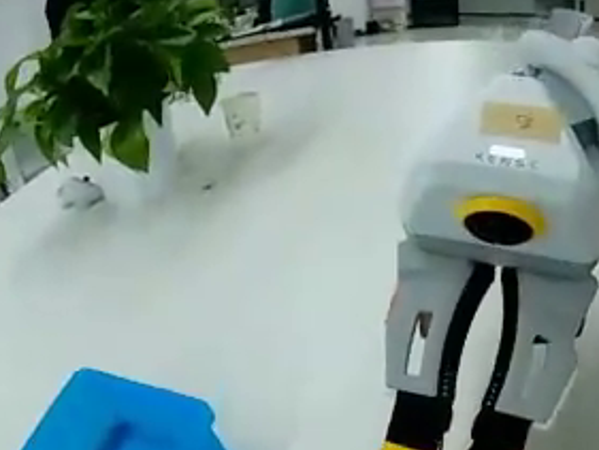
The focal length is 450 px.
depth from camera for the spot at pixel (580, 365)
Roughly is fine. Around 0.24 m
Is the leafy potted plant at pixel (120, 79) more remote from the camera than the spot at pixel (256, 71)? No
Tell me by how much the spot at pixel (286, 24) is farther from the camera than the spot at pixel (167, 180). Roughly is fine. Around 0.95 m
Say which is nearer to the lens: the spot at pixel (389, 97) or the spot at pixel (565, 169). The spot at pixel (565, 169)
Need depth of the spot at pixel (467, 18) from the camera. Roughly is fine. Around 5.67 m
